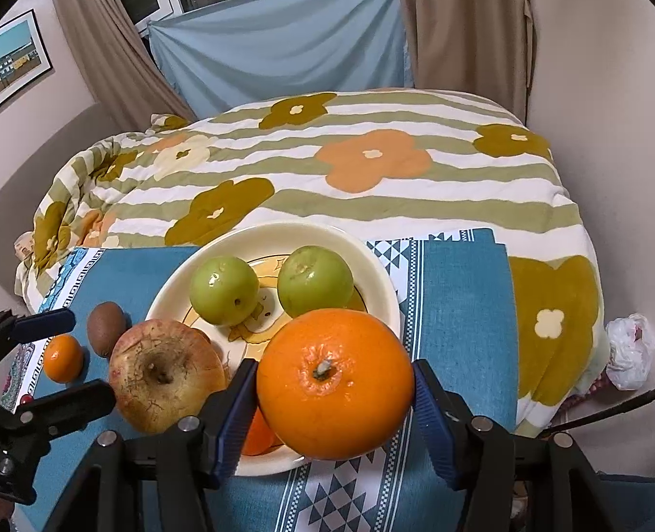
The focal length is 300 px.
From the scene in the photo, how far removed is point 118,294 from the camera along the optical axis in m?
0.300

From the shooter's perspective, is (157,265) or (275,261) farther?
(157,265)

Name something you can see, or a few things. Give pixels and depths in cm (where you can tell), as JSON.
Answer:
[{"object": "flowered quilt", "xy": [380, 165], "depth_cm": 66.6}, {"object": "small tangerine", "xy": [62, 357]}, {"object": "large orange", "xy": [334, 383], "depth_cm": 8.7}, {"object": "cream plate", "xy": [173, 284], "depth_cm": 23.5}, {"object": "brown kiwi", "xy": [105, 321], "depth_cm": 22.9}, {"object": "big red-yellow apple", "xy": [164, 380], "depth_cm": 12.6}]

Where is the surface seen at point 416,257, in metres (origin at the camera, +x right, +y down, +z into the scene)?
(0.073, -0.008, 0.238)

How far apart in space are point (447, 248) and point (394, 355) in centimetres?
16.7

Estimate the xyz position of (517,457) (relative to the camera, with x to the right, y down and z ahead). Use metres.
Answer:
(0.053, 0.051, 0.056)

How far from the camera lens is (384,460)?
149mm

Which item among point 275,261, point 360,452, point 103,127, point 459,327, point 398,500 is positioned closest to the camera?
point 360,452

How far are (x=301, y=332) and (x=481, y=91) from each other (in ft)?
4.581

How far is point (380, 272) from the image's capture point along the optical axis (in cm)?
19.8

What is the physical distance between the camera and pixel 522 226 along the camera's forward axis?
456mm

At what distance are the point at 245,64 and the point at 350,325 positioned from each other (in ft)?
5.205

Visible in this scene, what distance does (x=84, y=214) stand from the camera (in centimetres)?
83.0

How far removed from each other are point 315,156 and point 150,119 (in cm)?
140.6

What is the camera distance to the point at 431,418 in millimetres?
81

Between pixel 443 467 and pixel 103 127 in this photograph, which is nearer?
pixel 443 467

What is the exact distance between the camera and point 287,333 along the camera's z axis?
106mm

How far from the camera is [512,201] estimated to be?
49.4 centimetres
